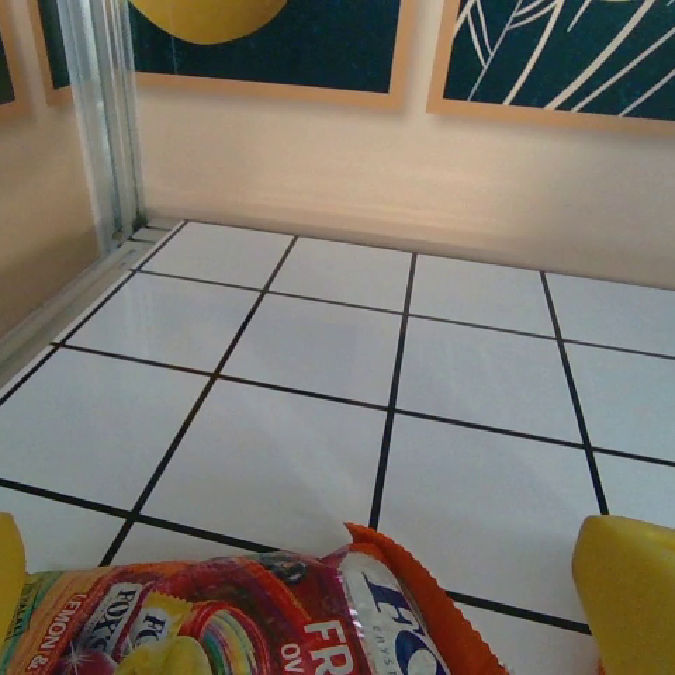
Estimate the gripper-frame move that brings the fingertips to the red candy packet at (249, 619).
left by 13 millimeters, then down by 68 millimeters, then forward by 37 millimeters
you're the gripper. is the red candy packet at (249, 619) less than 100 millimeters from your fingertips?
yes
